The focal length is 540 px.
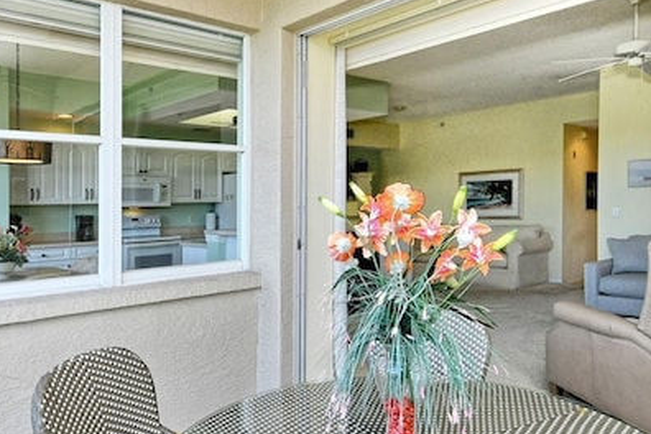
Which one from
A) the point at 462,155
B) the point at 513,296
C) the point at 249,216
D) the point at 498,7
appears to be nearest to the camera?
the point at 498,7

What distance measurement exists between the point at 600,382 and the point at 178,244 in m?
2.70

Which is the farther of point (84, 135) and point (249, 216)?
point (249, 216)

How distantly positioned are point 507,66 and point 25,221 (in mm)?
5502

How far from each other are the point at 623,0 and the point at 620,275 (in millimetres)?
2771

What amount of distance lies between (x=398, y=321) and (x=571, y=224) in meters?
8.83

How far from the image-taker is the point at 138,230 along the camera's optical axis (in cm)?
309

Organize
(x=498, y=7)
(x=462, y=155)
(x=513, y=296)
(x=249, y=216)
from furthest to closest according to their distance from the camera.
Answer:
(x=462, y=155) > (x=513, y=296) > (x=249, y=216) > (x=498, y=7)

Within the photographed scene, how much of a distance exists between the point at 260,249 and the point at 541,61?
14.5ft

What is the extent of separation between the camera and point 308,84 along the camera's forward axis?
3506 millimetres

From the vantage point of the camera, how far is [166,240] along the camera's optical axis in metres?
3.22

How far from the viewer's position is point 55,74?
2763 mm

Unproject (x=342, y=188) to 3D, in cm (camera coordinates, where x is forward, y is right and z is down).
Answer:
(371, 11, -19)

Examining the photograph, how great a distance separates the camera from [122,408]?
1.55m

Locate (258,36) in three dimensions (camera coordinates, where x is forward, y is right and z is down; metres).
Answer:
(3.48, -0.43, -1.15)

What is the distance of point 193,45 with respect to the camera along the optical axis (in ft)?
10.9

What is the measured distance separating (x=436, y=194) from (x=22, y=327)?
889 cm

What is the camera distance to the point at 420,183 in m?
10.8

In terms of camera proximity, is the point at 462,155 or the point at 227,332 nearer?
the point at 227,332

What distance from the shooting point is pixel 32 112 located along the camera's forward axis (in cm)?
265

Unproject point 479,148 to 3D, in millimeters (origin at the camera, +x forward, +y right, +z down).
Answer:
(9839, 2712, -1205)

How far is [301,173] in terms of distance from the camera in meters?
3.47

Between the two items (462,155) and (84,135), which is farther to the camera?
(462,155)
